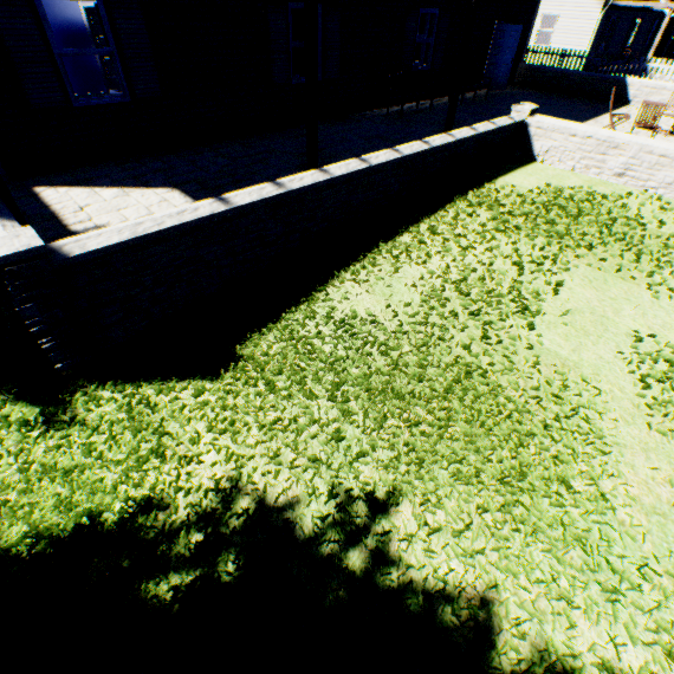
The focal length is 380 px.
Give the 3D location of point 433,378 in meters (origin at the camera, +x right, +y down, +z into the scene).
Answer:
(1.07, 0.45, 4.16)

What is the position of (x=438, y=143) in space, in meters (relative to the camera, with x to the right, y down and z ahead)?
(1.83, -3.49, 6.64)

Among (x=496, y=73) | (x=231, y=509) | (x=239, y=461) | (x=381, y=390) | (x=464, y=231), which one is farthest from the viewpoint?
(x=496, y=73)

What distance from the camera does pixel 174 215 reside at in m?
4.11

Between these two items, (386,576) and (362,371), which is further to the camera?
(362,371)

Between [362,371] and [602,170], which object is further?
[602,170]

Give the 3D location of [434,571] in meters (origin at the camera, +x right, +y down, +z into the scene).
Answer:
(0.75, 1.78, 2.93)

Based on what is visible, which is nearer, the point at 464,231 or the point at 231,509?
the point at 231,509

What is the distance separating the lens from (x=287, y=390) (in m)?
4.12

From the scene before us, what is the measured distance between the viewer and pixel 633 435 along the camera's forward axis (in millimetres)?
3584

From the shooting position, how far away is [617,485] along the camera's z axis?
3287 mm

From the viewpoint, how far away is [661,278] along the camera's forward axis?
522 centimetres

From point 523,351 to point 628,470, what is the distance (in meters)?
1.49

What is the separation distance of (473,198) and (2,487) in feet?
25.3

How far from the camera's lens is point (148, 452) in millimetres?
3680

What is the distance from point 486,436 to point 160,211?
18.7 ft

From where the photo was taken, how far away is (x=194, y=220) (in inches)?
165

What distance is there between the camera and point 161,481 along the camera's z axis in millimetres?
3505

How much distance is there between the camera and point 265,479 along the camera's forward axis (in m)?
3.49

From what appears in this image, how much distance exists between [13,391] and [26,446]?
82 centimetres

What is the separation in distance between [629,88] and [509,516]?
18.5m

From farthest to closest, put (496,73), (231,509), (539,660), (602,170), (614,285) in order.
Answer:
(496,73), (602,170), (614,285), (231,509), (539,660)

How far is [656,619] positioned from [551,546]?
2.33 ft
